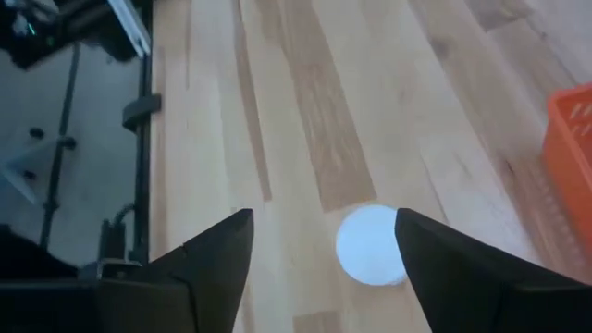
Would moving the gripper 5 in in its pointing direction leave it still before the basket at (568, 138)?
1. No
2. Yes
1. No
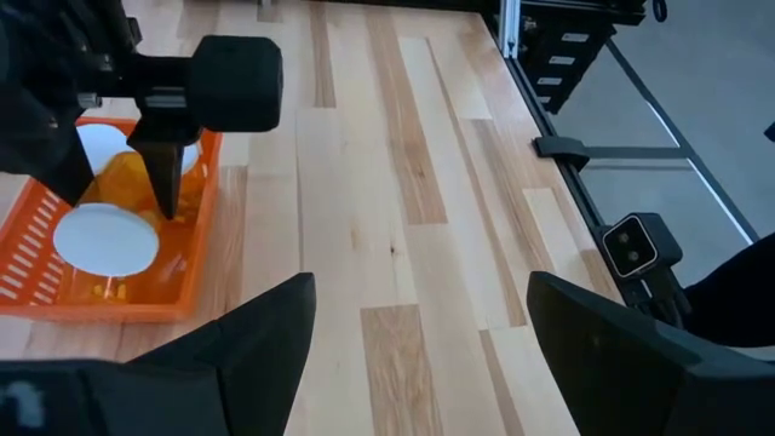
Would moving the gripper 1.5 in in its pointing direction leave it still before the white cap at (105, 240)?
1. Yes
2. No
1. Yes
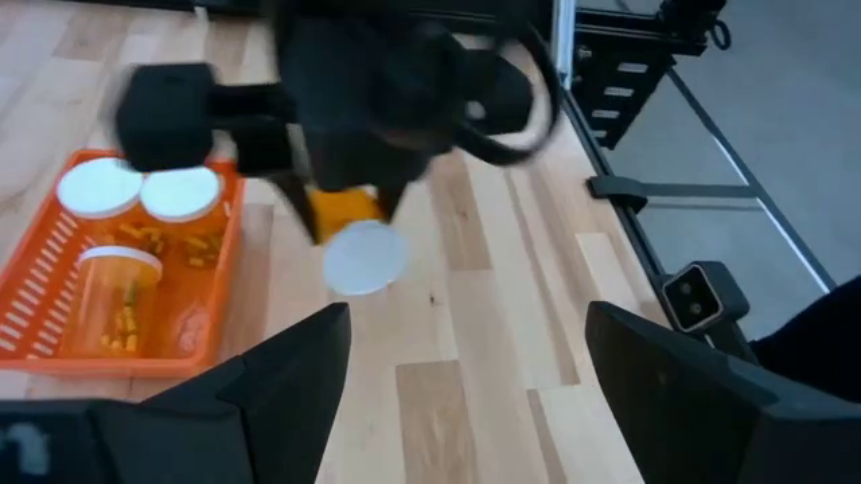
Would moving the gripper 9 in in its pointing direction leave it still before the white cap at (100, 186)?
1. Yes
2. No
2. No
